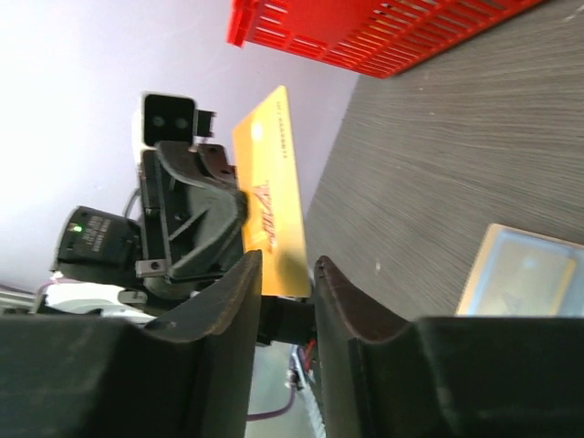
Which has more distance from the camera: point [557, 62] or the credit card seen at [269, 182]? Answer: point [557, 62]
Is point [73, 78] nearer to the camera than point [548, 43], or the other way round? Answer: point [548, 43]
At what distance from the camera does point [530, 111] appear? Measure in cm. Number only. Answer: 27.8
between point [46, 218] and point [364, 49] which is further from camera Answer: point [46, 218]
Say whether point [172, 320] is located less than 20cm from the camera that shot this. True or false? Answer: True.
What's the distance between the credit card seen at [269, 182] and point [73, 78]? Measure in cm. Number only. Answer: 63.8
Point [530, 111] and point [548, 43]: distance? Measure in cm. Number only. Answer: 5.7
